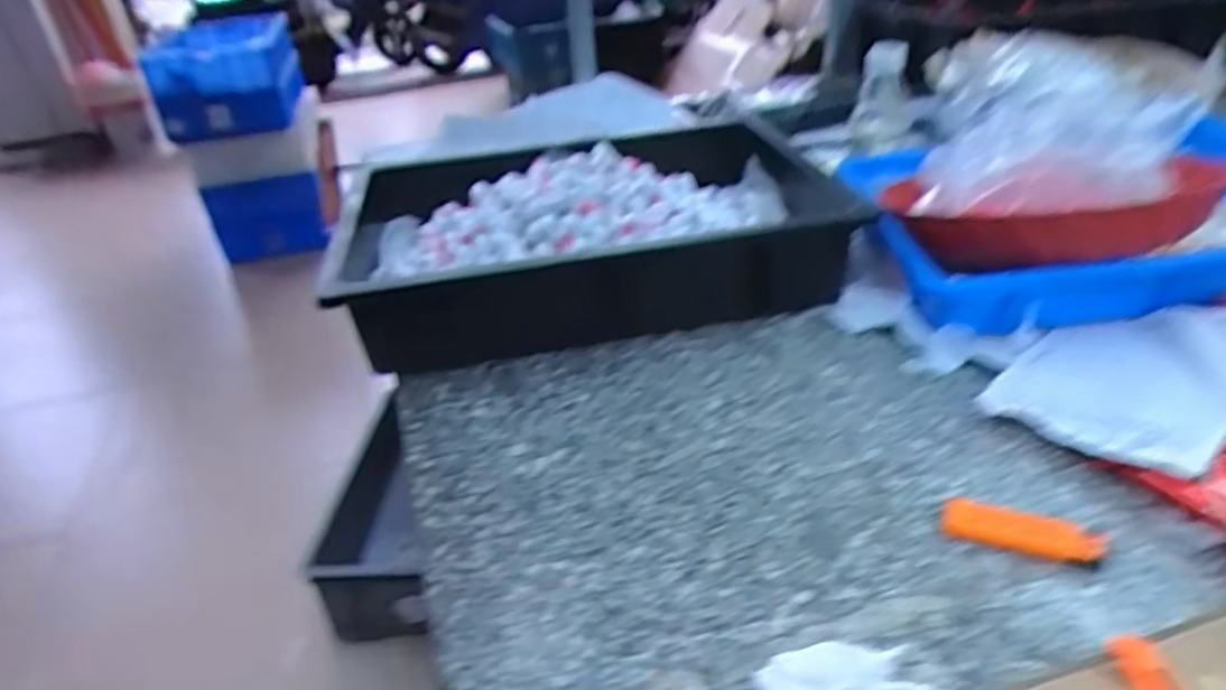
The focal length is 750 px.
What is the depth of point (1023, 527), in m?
0.423
